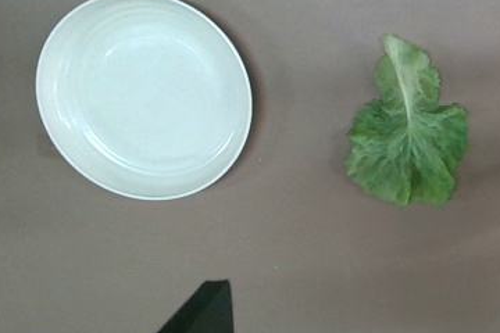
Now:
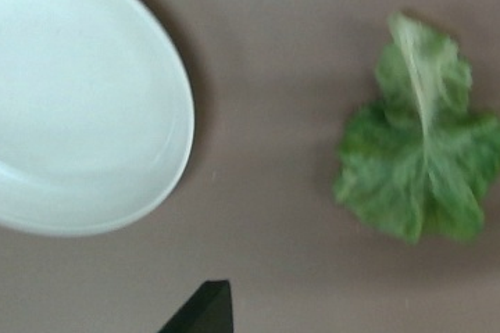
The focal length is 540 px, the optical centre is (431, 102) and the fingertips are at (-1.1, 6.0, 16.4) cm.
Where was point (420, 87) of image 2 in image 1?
[403, 84]
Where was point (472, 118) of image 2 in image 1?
[441, 109]
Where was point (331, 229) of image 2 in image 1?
[343, 199]
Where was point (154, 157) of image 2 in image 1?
[219, 145]
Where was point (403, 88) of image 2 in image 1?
[393, 87]
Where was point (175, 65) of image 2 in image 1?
[241, 74]
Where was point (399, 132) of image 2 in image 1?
[391, 120]
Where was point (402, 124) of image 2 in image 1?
[393, 114]
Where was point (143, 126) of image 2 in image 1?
[214, 122]
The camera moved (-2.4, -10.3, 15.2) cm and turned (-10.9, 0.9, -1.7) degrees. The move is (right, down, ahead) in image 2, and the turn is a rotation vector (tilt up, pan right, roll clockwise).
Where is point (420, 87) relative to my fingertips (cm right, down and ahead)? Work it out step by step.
Match in image 1: (403, 84)
Lens distortion: small
Without the rotation = (403, 84) rotated by (10.9, -0.9, 1.7) degrees = (396, -22)
Shift in y = -22 - 87 = -109 px
Pixels from centre = -22 - 102 = -124 px
Depth = (focal length × move down - pixels from centre × move ahead) / shift = (540 × (-10.3) - (-124) × 15.2) / (-109) = (-5562 - (-1884.8)) / (-109) = -3677.2 / (-109) = 33.7 cm
Right of the camera = (x - centre x) × depth / focal length = (420 - 431) × 33.7 / 540 = -0.7 cm
Down from the camera = (y - centre y) × depth / focal length = (87 - 102) × 33.7 / 540 = -0.9 cm
Offset = (right, down, depth) - fingertips = (-0.7, -0.9, 33.7) - (-1.1, 6.0, 16.4) = (0.4, -6.9, 17.3) cm
Between the fingers? no
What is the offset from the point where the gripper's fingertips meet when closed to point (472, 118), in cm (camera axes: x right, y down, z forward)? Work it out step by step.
Match in image 1: (441, 109)
Lens distortion: small
Without the rotation = (441, 109) rotated by (10.9, -0.9, 1.7) degrees = (434, 5)
Shift in y = 5 - 118 = -113 px
Pixels from centre = 5 - 102 = -97 px
Depth = (focal length × move down - pixels from centre × move ahead) / shift = (540 × (-10.3) - (-97) × 15.2) / (-113) = (-5562 - (-1474.4)) / (-113) = -4087.6 / (-113) = 36.2 cm
Right of the camera = (x - centre x) × depth / focal length = (472 - 431) × 36.2 / 540 = 2.7 cm
Down from the camera = (y - centre y) × depth / focal length = (118 - 102) × 36.2 / 540 = 1.1 cm
Offset = (right, down, depth) - fingertips = (2.7, 1.1, 36.2) - (-1.1, 6.0, 16.4) = (3.8, -4.9, 19.8) cm
Between the fingers? no
